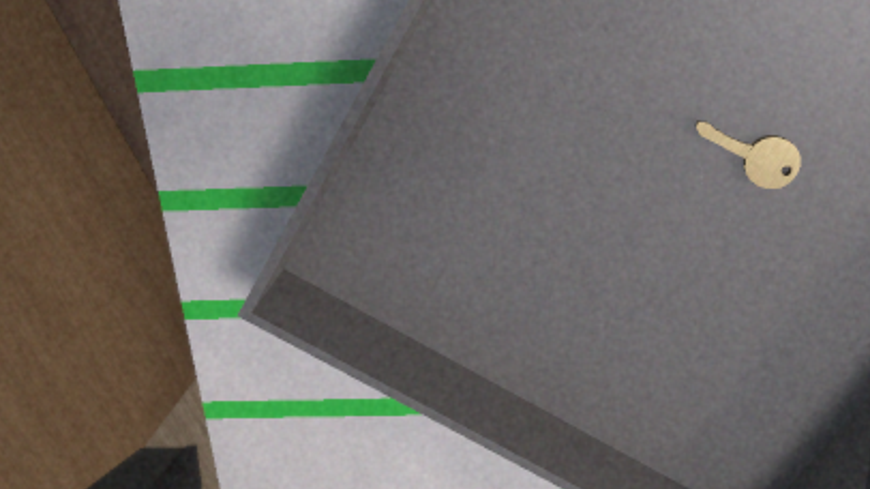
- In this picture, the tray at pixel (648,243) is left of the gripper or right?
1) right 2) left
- 1)
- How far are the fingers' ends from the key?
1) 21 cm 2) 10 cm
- 1)
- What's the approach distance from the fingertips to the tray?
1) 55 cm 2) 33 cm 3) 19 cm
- 3)
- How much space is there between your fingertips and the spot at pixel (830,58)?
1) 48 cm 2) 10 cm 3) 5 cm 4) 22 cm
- 4)
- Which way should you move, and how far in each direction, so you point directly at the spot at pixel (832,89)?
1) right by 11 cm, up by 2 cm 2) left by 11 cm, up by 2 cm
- 1)
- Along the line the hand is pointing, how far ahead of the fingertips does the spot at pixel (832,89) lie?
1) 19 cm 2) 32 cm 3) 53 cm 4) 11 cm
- 1)
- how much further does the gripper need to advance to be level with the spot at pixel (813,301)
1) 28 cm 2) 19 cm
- 2)
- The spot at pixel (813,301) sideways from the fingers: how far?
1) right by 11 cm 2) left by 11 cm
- 1)
